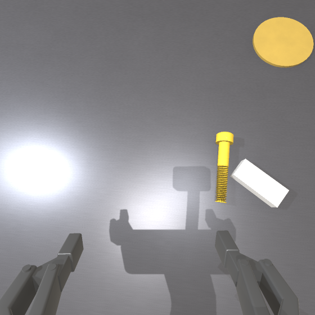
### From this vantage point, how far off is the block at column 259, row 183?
10.6 in

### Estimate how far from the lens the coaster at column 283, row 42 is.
13.2 in

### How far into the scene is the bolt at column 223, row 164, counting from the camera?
10.9 in

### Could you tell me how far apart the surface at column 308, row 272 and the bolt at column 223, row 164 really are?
7.1 in

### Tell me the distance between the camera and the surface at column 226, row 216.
11.0 in

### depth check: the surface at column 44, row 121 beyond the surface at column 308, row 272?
yes

